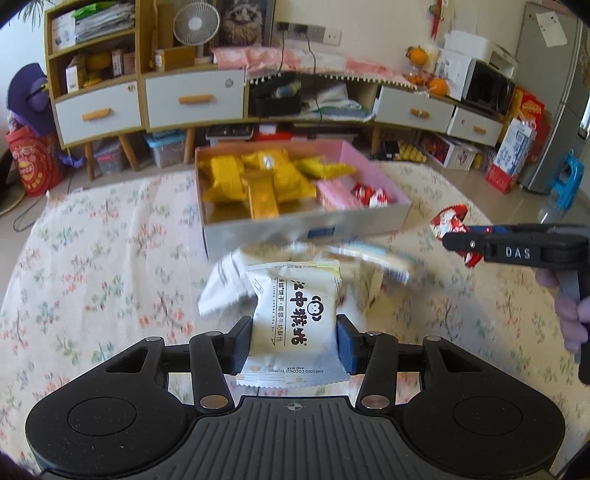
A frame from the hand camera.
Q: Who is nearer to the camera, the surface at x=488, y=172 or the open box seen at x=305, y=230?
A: the open box seen at x=305, y=230
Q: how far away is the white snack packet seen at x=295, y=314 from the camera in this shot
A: 14.2 cm
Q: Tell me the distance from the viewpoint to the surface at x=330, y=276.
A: 16.1 cm
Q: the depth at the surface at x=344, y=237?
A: 32.2 cm
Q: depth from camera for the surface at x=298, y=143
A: 42.5 cm
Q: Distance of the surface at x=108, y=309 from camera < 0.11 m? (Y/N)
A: N
